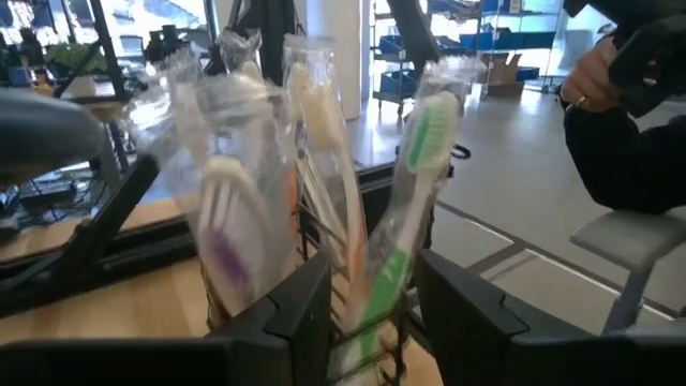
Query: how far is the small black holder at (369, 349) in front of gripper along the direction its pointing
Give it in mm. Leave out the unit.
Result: 17
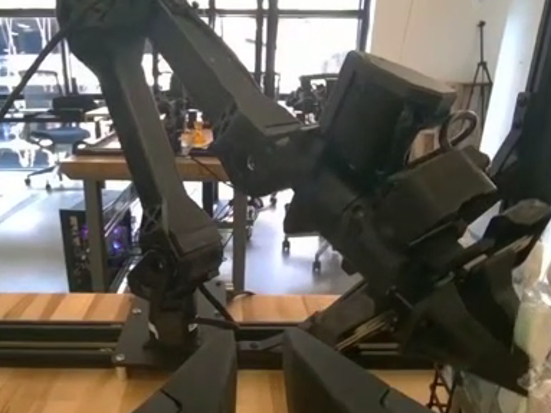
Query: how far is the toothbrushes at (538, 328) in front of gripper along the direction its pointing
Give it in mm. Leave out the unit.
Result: 135
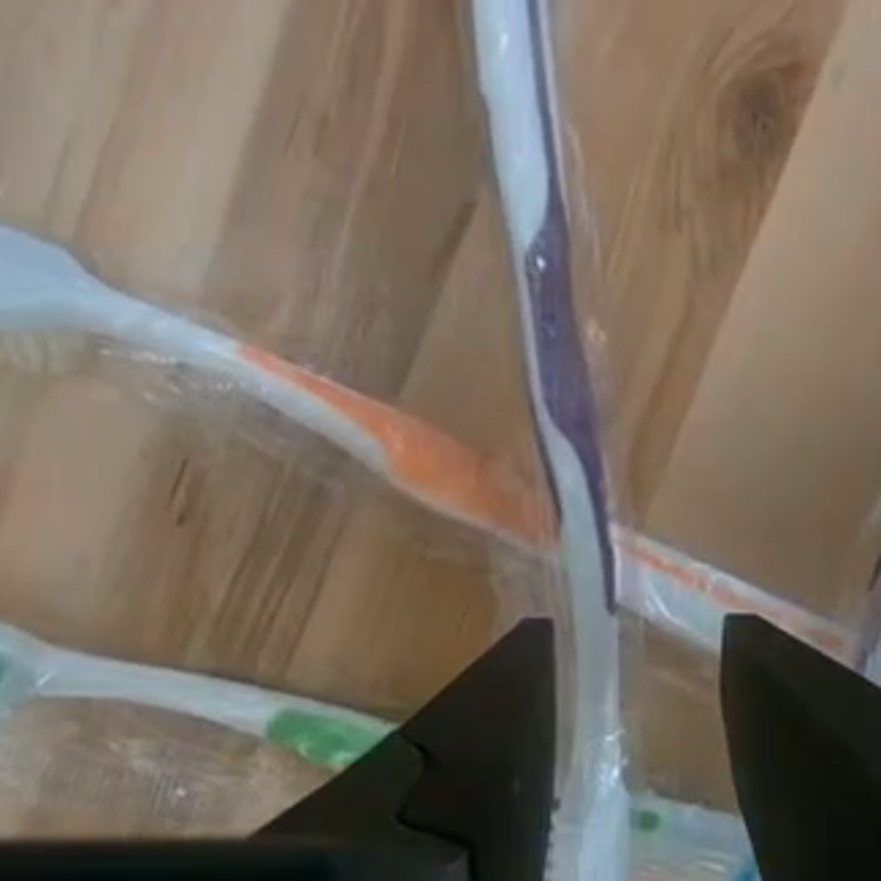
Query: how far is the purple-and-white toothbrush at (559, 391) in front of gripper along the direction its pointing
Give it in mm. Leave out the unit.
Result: 36
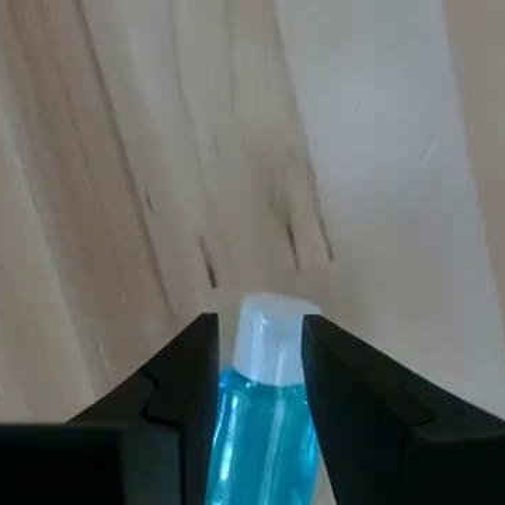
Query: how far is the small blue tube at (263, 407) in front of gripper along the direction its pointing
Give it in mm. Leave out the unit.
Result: 18
